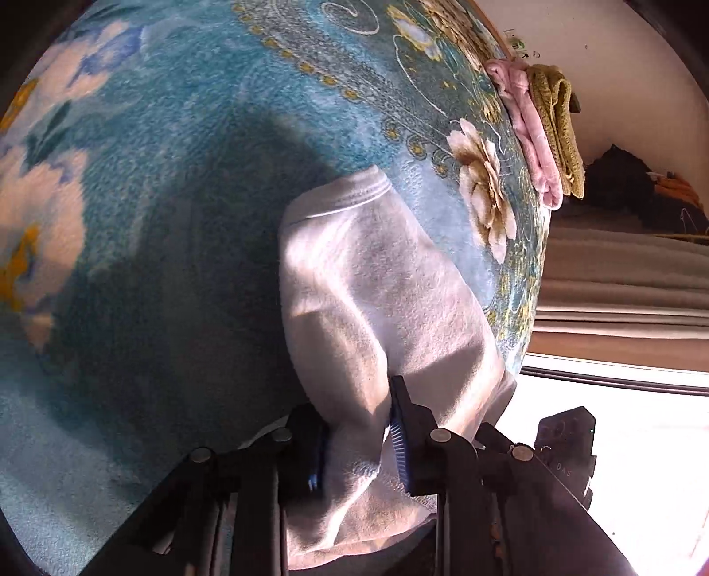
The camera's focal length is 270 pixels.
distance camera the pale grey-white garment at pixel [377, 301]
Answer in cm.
12.6
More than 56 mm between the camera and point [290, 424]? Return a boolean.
true
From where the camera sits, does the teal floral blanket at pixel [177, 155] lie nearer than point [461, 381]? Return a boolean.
true
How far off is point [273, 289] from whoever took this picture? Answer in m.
0.112
